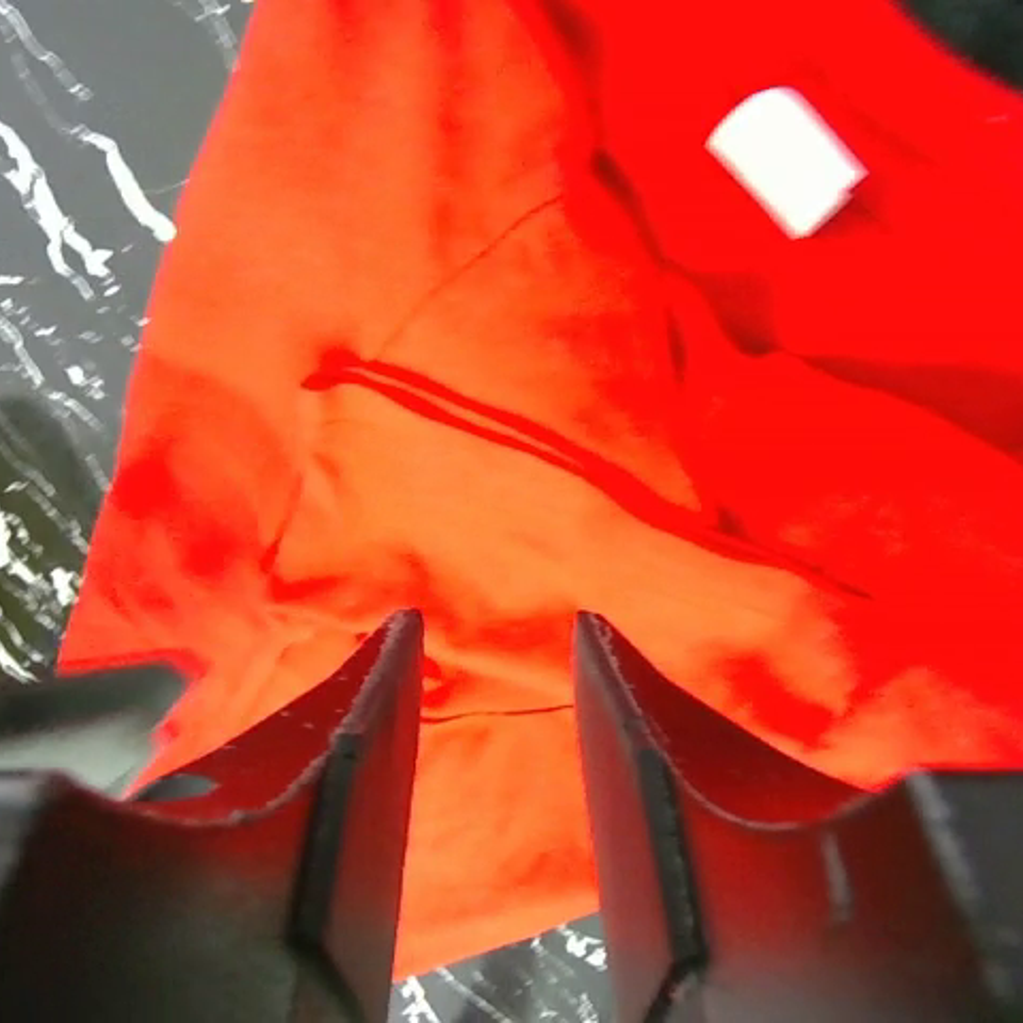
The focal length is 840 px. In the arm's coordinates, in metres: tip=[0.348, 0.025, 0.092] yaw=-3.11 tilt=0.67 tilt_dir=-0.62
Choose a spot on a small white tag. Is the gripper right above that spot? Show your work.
Small white tag: at (774, 139)
Spot straight below the gripper: (650, 486)
Error right in the picture ≈ 0.019 m
Error up in the picture ≈ 0.076 m
Picture right, in the arm's axes = (cos(yaw), sin(yaw)) = (cos(-3.11), sin(-3.11)) = (-1.000, -0.032)
Picture up, in the arm's axes = (-sin(yaw), cos(yaw)) = (0.032, -1.000)
Move = error right × picture right + error up × picture up = 0.019 × (-1.000, -0.032) + 0.076 × (0.032, -1.000) = (-0.017, -0.077) m
Goal = tip + move = (0.348, 0.025) + (-0.017, -0.077) = (0.331, -0.052) m
Distance to move = √((-0.017)² + (-0.077)²) = 0.079 m
Lined up (within 0.02 m)? 0.079 ≥ 0.02, so no
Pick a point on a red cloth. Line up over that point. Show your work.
Red cloth: at (489, 363)
Spot straight below the gripper: (650, 486)
Error right in the picture ≈ -0.043 m
Error up in the picture ≈ 0.024 m
Picture right, in the arm's axes = (cos(yaw), sin(yaw)) = (cos(-3.11), sin(-3.11)) = (-1.000, -0.032)
Picture up, in the arm's axes = (-sin(yaw), cos(yaw)) = (0.032, -1.000)
Move = error right × picture right + error up × picture up = -0.043 × (-1.000, -0.032) + 0.024 × (0.032, -1.000) = (0.044, -0.023) m
Goal = tip + move = (0.348, 0.025) + (0.044, -0.023) = (0.392, 0.002) m
Distance to move = √(0.044² + (-0.023)²) = 0.050 m
Lined up to begin with (within 0.02 m)? 0.050 ≥ 0.02, so no
